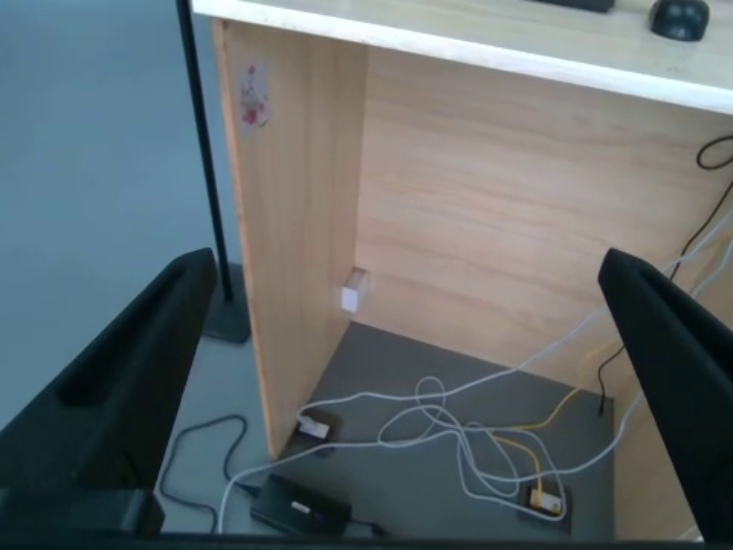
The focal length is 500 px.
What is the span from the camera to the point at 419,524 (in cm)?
114.1

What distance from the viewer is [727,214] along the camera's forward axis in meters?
0.972

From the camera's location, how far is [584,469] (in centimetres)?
122.5

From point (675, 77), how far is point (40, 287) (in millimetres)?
1859

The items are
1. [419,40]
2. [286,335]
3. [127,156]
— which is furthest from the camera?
[127,156]

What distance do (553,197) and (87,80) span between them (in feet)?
8.029

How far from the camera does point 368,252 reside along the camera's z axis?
1.339m

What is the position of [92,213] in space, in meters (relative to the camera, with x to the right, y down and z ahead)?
(-1.041, -0.235, 1.936)

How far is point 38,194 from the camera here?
6.593 feet

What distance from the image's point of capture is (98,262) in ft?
5.822

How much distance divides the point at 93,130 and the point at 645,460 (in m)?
2.433

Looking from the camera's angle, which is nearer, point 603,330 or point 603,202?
point 603,202

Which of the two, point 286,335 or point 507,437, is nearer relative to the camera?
point 286,335

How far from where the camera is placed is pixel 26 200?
6.503ft

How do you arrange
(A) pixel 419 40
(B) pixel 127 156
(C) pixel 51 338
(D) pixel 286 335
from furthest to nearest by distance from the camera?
(B) pixel 127 156, (C) pixel 51 338, (D) pixel 286 335, (A) pixel 419 40

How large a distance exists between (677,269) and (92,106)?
2.509 metres

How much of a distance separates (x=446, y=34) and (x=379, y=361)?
1123mm

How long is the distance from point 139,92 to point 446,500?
2.320 metres

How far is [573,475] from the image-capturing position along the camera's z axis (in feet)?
3.990

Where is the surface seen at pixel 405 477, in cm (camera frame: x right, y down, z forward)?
(9.5, 48.9, 121.2)

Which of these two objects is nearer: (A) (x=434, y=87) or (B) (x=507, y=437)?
(A) (x=434, y=87)

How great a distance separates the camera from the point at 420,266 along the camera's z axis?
131.7 centimetres

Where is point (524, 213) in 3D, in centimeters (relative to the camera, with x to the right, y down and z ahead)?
(35.7, -13.9, 113.2)
